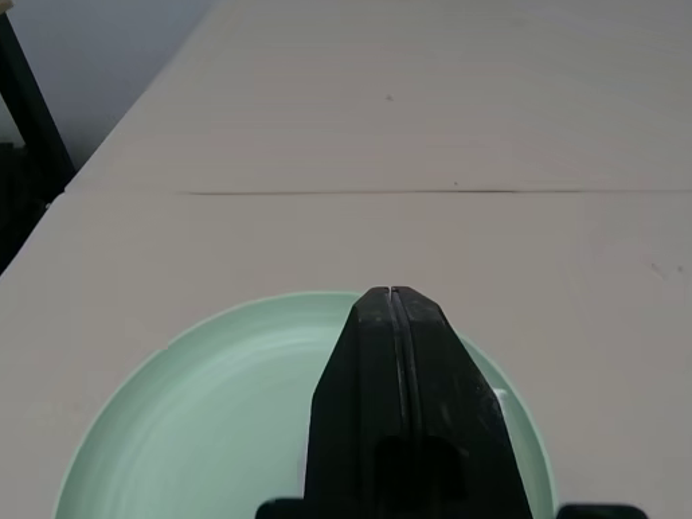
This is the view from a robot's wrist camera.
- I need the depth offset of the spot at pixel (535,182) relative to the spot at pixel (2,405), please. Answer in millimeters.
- 118 mm
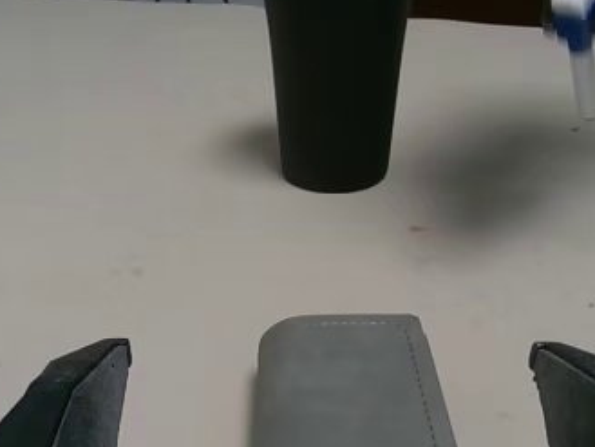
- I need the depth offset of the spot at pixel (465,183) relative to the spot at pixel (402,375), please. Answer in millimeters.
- 181 mm
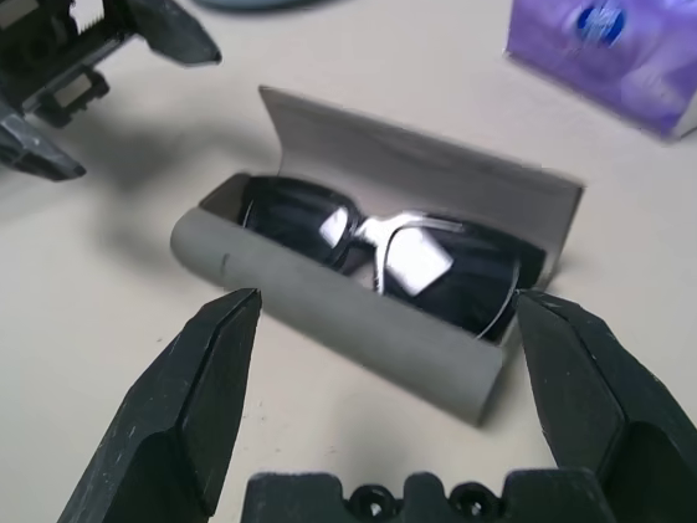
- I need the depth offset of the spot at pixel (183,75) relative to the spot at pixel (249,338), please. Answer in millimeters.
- 235 mm
